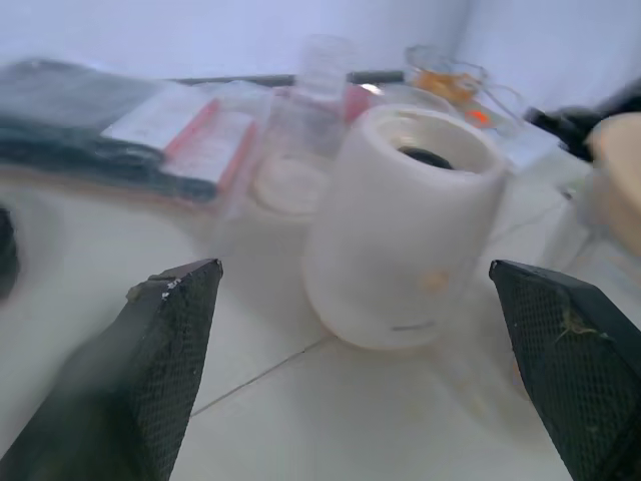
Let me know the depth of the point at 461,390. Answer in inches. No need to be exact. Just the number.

11

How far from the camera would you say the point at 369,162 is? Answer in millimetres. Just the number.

233

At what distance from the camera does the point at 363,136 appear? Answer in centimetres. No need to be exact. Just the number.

24

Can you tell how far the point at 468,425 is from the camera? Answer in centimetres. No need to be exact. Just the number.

27

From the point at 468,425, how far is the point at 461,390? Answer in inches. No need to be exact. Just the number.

1

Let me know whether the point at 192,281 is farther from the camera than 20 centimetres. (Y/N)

N

